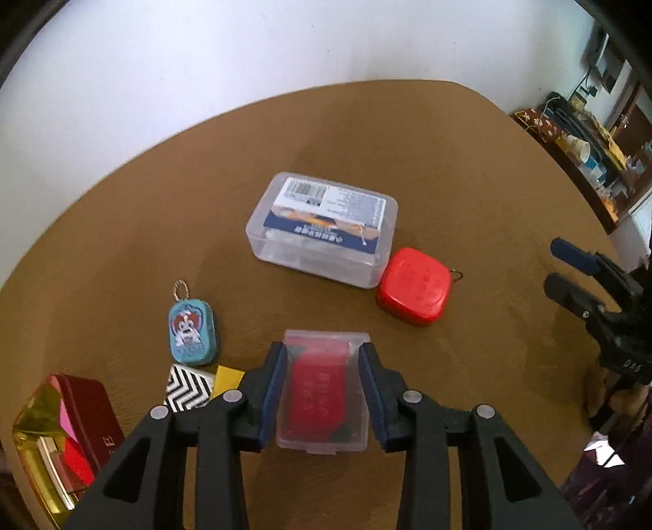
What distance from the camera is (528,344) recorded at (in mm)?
155

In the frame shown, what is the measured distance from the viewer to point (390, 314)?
0.165 m

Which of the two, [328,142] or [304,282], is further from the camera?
[328,142]

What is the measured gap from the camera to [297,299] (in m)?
0.169

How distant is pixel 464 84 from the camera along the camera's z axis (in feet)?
1.225

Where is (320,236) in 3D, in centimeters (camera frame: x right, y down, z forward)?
(0.0, -2.6, 14.8)

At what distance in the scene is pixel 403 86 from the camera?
0.306m

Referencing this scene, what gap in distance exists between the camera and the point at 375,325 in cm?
16.3

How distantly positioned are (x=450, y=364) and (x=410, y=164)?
18.9cm

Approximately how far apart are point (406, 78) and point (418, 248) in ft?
1.240

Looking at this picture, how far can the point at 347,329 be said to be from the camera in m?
0.162

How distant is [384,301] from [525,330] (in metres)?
0.136

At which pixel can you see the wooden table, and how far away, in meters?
(468, 203), 0.207 meters

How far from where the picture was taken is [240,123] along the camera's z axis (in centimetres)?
25.3

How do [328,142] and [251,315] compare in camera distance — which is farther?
[328,142]

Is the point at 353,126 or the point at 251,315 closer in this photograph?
the point at 251,315

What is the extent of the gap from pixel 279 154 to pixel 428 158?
156 millimetres

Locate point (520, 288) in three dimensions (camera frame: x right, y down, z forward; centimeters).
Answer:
(17.8, 0.8, 17.5)
